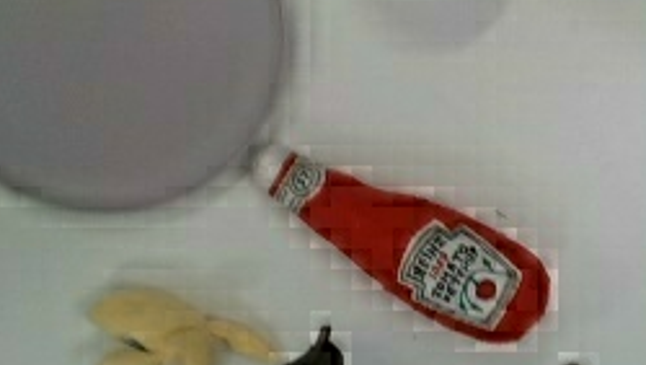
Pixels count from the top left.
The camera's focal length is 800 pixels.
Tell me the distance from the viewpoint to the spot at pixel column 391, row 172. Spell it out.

fifty centimetres

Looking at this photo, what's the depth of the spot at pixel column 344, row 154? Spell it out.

fifty centimetres

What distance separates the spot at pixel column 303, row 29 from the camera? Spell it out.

fifty centimetres

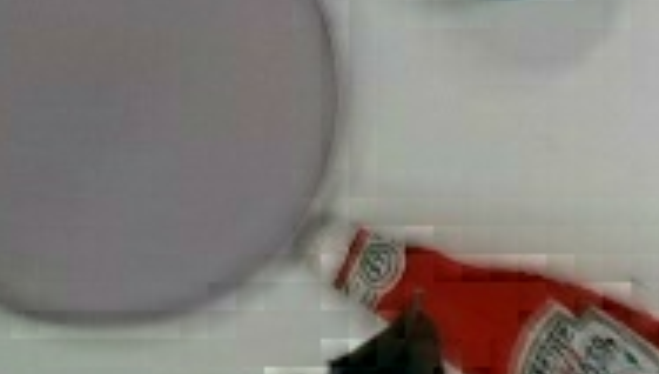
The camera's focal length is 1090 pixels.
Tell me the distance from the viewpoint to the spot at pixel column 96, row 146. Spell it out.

fifty-seven centimetres

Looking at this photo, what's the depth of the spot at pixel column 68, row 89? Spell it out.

fifty-seven centimetres

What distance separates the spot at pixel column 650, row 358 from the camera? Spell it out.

fifty-two centimetres

